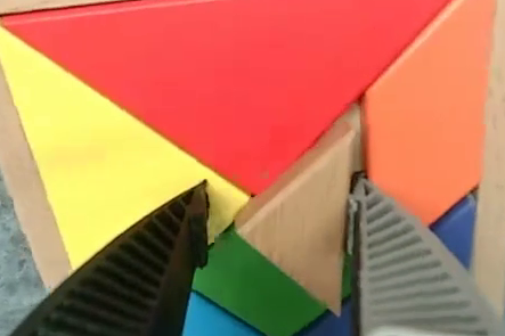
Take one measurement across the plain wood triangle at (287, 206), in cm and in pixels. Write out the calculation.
Physical size ≈ 2.1 cm
Opposite edges: (248, 202), (345, 213)
Size in the image = √((345 − 248)² + (213 − 202)²) = 98 px
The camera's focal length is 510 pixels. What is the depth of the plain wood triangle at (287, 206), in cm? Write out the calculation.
Distance from the camera = focal length × physical size ÷ size in the image = 510 × 2.1 ÷ 98 = 10.9 cm
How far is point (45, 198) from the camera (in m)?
0.119
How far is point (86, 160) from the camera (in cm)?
11.4
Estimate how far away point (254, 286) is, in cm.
12.7
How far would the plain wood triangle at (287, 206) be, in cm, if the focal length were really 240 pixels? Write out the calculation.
Distance from the camera = focal length × physical size ÷ size in the image = 240 × 2.1 ÷ 98 = 5.1 cm
